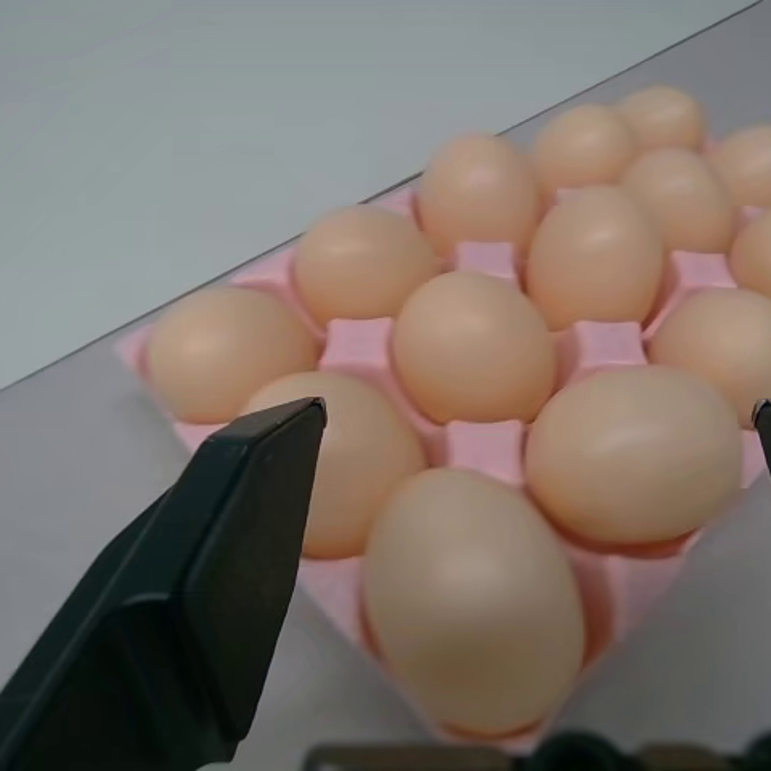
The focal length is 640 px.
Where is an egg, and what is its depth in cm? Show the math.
Position in the image: (471, 595)
Endpoints: (421, 475), (521, 726)
Apparent size = √((521 - 421)² + (726 - 475)²) = 270 px
True size ≈ 5.0 cm
Depth = focal length × true size / apparent size = 640 × 5.0 / 270 = 11.9 cm
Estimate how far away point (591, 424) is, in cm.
13.4
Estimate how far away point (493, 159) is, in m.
0.199
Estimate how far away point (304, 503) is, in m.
0.093
